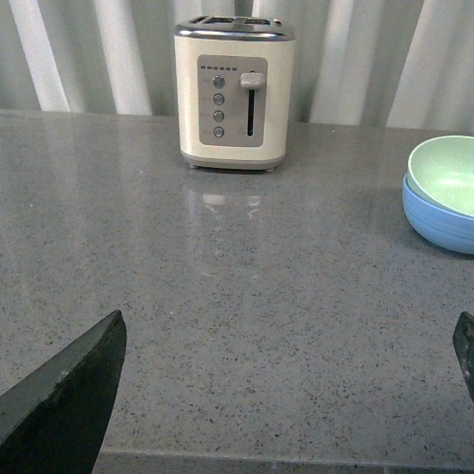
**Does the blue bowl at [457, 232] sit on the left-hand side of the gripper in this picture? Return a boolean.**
false

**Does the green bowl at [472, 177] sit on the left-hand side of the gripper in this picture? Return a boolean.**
false

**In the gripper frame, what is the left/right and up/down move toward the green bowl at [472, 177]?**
242 mm to the right / 87 mm down

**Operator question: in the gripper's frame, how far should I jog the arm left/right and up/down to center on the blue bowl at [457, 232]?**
185 mm to the right / 104 mm down

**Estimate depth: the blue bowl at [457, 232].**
about 364 mm

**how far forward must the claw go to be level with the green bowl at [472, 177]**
about 340 mm

